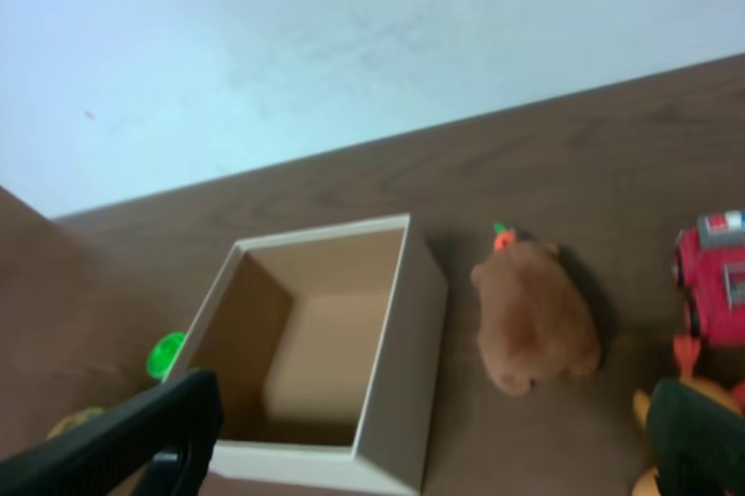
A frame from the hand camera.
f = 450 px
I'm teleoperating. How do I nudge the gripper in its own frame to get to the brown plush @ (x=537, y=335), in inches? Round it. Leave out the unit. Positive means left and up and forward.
-3, -4, 7
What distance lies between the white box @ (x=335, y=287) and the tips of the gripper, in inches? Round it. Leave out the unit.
15
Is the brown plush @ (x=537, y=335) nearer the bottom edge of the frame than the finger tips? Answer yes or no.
No
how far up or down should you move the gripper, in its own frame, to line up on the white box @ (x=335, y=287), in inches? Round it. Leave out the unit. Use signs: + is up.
-6
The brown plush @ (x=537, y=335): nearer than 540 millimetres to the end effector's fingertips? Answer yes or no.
Yes
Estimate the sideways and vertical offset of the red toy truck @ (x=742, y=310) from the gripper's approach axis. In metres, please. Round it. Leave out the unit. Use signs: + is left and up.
-0.19, -0.07
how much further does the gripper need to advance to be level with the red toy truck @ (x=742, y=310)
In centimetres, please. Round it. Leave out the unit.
15
